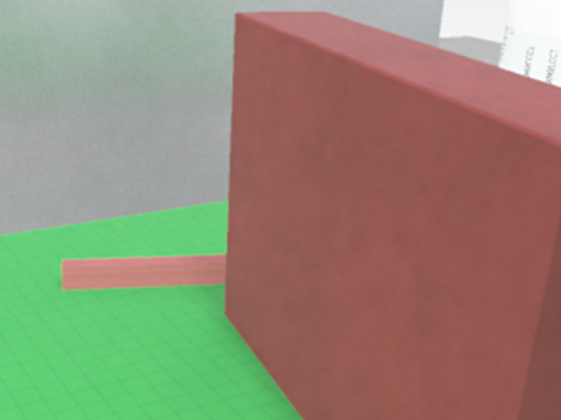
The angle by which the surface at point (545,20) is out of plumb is 0 deg.
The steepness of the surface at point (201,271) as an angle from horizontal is 90 deg.
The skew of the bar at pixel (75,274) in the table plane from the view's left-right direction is 13 deg.
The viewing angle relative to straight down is 70 deg.
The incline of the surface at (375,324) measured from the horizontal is 90 deg.
